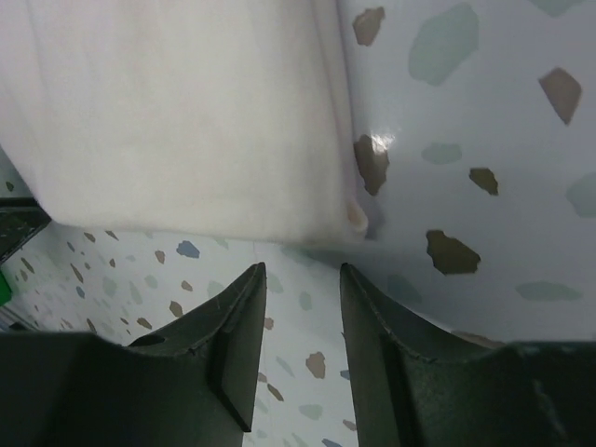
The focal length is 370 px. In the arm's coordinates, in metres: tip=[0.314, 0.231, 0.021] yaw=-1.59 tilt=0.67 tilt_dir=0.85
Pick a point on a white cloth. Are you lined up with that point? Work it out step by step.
White cloth: at (179, 115)
Where the gripper would land if lowered straight down: (315, 261)
Gap right in the image ~ -0.044 m
Gap up in the image ~ 0.060 m
Image right, in the arm's axes = (cos(yaw), sin(yaw)) = (cos(-1.59), sin(-1.59)) = (-0.019, -1.000)
Image up, in the arm's axes = (-sin(yaw), cos(yaw)) = (1.000, -0.019)
Move = gap right * image right + gap up * image up = -0.044 * (-0.019, -1.000) + 0.060 * (1.000, -0.019) = (0.061, 0.043) m
Goal = tip + move = (0.314, 0.231) + (0.061, 0.043) = (0.375, 0.274) m
Distance to move = sqrt(0.061**2 + 0.043**2) = 0.075 m
Lined up (within 0.02 m)? 0.075 >= 0.02, so no
